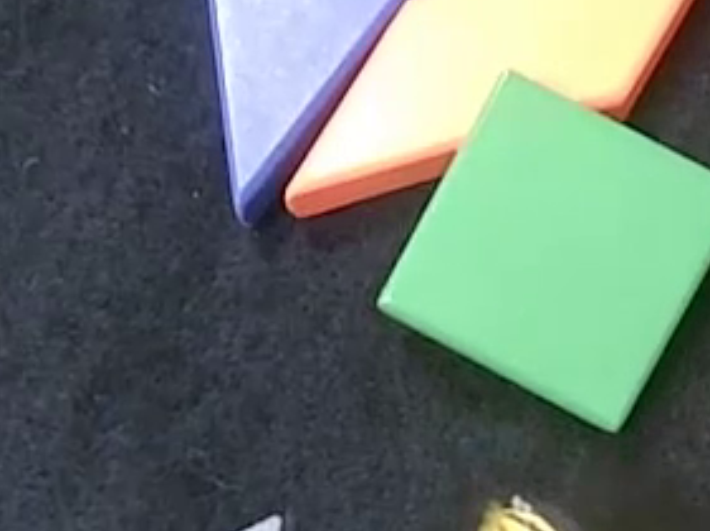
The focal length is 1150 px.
What's the spatial distance between the orange parallelogram at (582, 18) and the green square at (564, 244)? Answer in centimeters.

3.4 cm.

Compared to 2 cm, is the green square at (564, 244) wider?

Yes.

Estimate the camera's range to the green square at (564, 244). Answer in centimeters.

14.5 cm.

